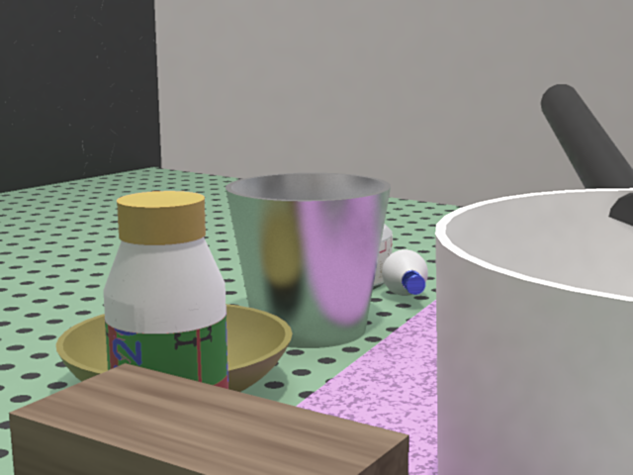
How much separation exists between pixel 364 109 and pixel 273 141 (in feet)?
1.352

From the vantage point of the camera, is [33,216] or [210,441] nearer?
[210,441]

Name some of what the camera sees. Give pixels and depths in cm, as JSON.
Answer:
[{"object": "cup", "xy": [311, 250], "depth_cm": 47.7}]

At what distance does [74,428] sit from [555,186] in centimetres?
433.4

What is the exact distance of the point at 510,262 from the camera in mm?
380

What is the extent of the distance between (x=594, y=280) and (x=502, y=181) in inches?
158.09

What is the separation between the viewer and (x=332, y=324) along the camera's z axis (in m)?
0.495

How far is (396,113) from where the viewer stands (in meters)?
4.108

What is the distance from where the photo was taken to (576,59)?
4.326 meters

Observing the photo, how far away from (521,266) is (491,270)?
0.117m

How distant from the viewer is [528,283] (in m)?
0.259

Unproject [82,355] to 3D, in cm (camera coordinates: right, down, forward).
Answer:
(-10.7, 5.4, 44.5)

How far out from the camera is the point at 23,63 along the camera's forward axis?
943 mm

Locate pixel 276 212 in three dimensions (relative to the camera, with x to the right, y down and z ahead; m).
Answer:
(-0.019, -0.012, 0.473)

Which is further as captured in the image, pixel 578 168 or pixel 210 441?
pixel 578 168

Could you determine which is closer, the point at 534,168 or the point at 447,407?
the point at 447,407

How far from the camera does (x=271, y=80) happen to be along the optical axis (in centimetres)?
390.9

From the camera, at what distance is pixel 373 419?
406 mm
